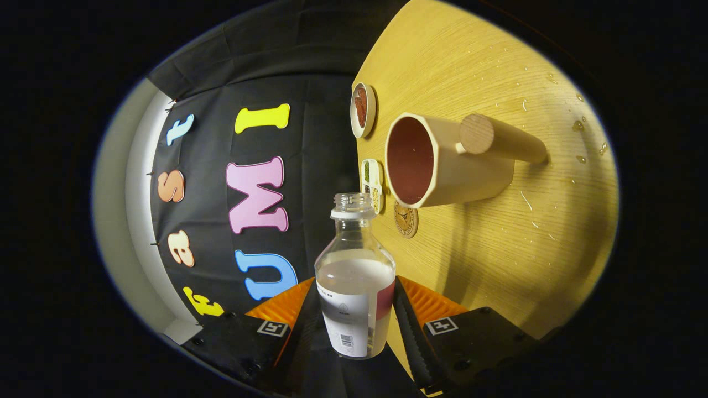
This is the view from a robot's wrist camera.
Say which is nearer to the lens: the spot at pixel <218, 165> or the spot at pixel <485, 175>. The spot at pixel <485, 175>.
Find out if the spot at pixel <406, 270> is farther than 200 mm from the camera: Yep.
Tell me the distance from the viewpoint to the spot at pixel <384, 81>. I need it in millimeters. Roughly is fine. ~364 mm.
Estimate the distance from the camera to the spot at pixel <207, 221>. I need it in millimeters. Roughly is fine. ~639 mm.
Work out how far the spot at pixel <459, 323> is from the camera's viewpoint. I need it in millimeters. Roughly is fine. ~60 mm.
